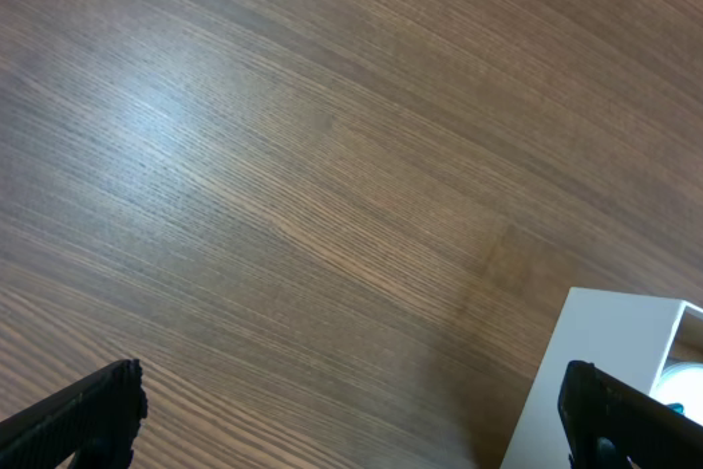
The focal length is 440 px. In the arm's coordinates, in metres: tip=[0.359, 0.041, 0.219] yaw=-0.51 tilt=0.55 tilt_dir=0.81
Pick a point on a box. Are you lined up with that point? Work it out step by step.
Box: at (619, 330)
Where the gripper would land: (306, 297)
Error right in the image ≈ 0.205 m
Error up in the image ≈ -0.017 m
Image right, in the arm's axes = (cos(yaw), sin(yaw)) = (cos(-0.51), sin(-0.51)) = (0.873, -0.488)
Image up, in the arm's axes = (-sin(yaw), cos(yaw)) = (0.488, 0.873)
Move = error right × image right + error up × image up = 0.205 × (0.873, -0.488) + (-0.017) × (0.488, 0.873) = (0.171, -0.115) m
Target = tip + move = (0.359, 0.041) + (0.171, -0.115) = (0.530, -0.074) m
Length of the move = √(0.171² + (-0.115)²) = 0.206 m
Lined up (within 0.02 m)? 0.206 ≥ 0.02, so no
